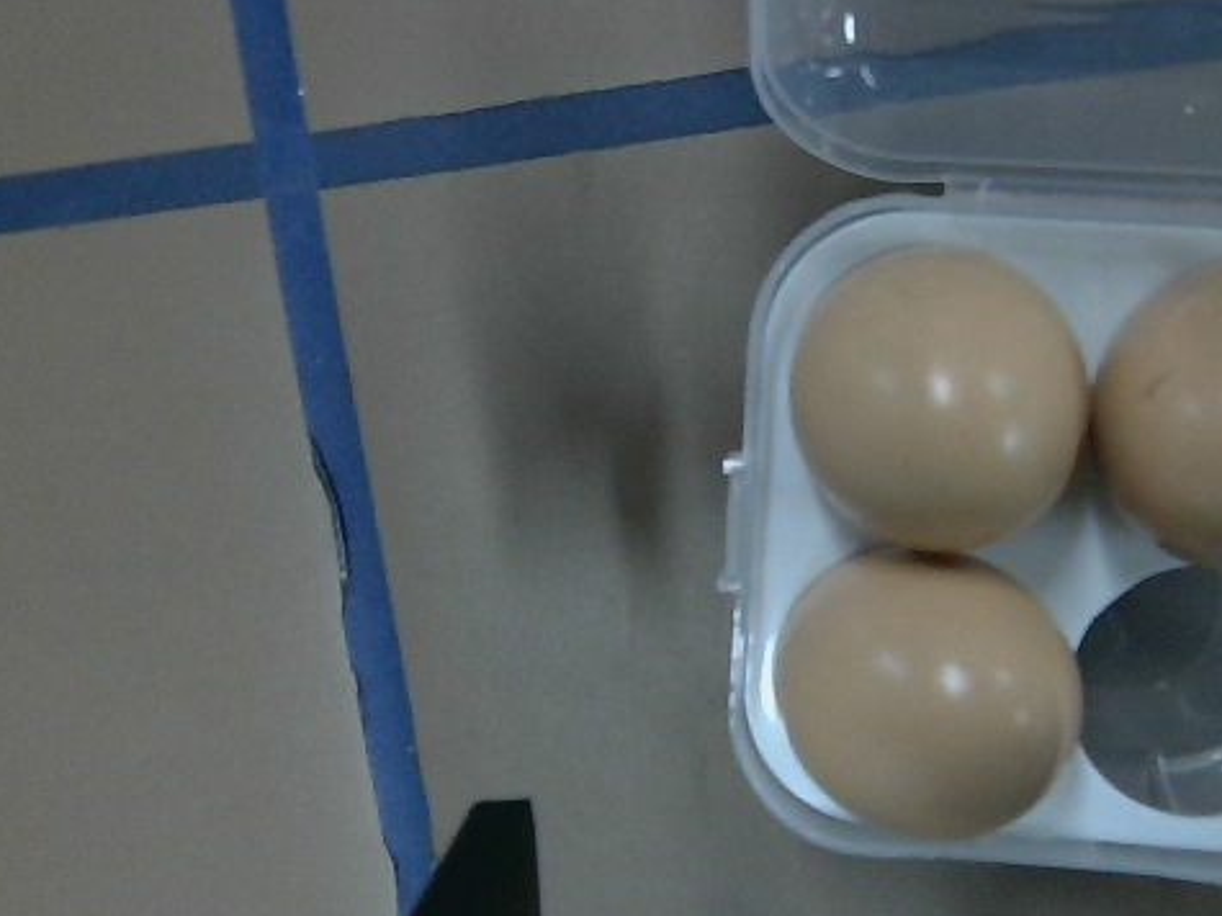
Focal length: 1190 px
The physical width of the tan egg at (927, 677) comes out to 4.4 cm.
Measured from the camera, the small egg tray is 17.5 cm away.
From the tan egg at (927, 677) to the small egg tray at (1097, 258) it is 6.6 cm.
